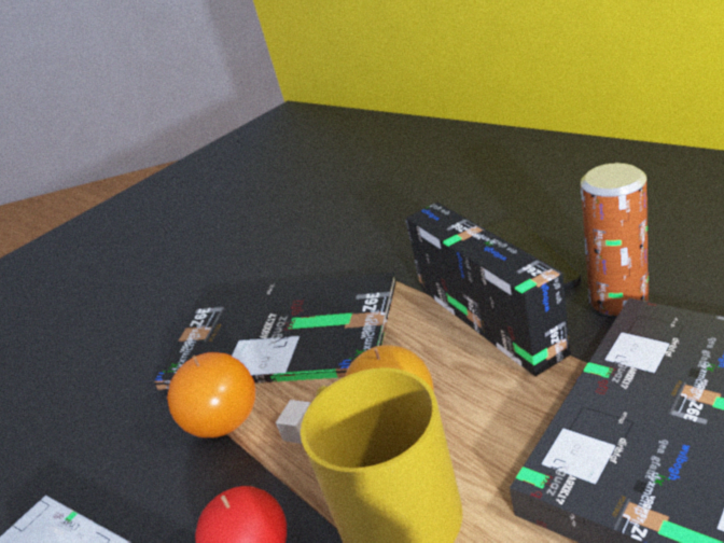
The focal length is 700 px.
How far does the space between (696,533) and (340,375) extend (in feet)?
1.09

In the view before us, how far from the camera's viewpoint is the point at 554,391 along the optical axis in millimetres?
571

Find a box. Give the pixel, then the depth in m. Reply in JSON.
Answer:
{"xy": [491, 287], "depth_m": 0.586}

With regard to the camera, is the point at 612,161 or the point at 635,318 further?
the point at 612,161

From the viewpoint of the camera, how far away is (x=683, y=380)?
50.5cm

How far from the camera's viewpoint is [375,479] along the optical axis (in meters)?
0.42

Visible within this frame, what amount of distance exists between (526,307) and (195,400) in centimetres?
28.0

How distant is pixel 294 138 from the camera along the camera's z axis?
119.6 centimetres

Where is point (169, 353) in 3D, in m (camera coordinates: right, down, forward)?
(-0.203, 0.087, 0.754)

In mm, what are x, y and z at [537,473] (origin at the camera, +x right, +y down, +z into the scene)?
(119, 137, 470)

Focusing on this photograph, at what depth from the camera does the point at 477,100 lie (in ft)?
3.46

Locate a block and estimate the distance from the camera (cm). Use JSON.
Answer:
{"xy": [292, 420], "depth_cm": 58.6}

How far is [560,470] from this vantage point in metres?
0.47

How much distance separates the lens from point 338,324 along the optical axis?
702 mm

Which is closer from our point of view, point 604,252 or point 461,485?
point 461,485

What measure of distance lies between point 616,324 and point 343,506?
279 millimetres

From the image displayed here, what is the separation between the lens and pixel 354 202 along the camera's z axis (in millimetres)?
947

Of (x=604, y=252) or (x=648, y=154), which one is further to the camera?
(x=648, y=154)

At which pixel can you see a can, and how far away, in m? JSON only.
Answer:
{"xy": [615, 236], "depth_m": 0.579}

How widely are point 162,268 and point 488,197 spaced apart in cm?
42.7
